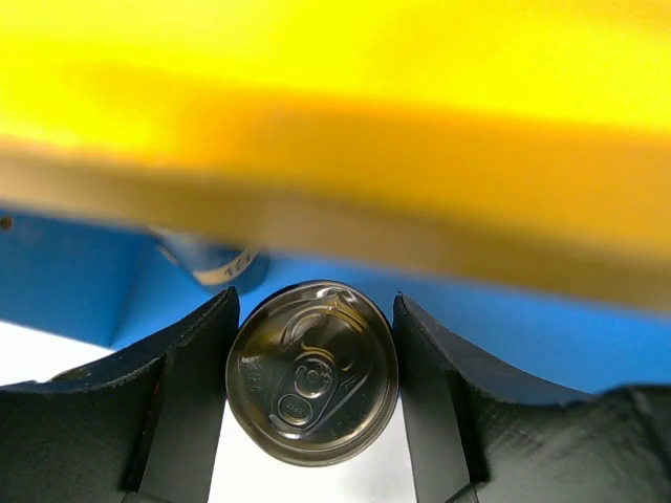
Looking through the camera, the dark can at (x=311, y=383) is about 12.4 cm away.
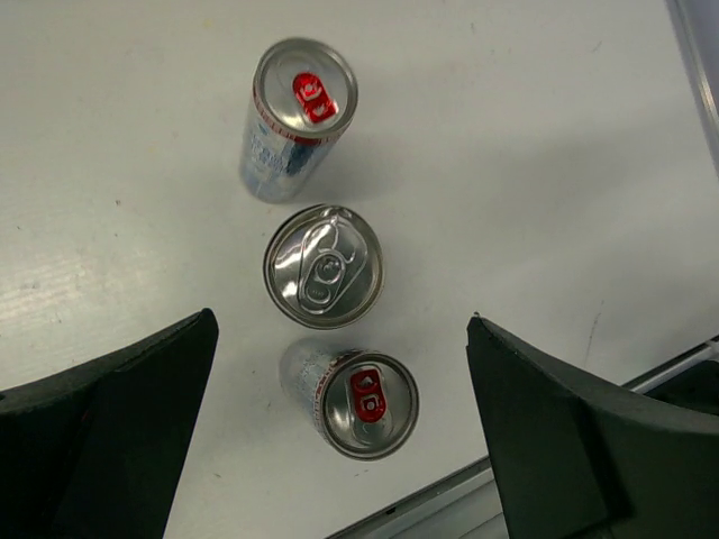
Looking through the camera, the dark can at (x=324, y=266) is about 19.5 cm away.
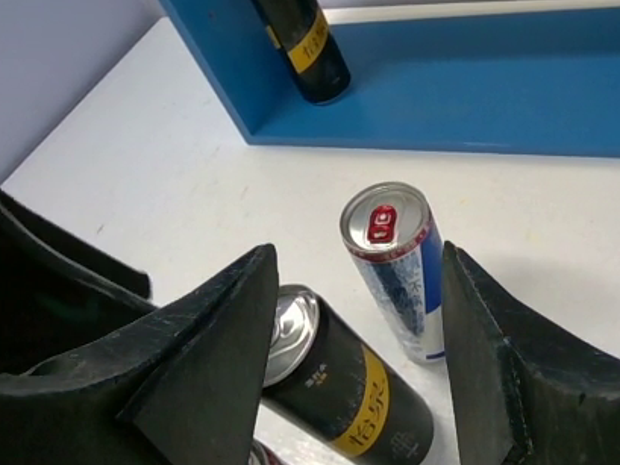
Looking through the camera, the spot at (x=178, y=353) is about 8.6 cm away.
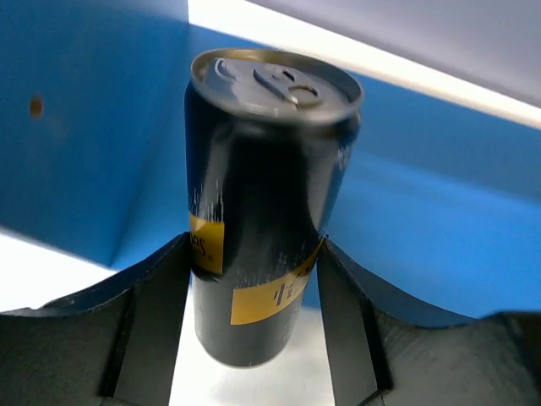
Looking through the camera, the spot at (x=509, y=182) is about 28.3 cm away.
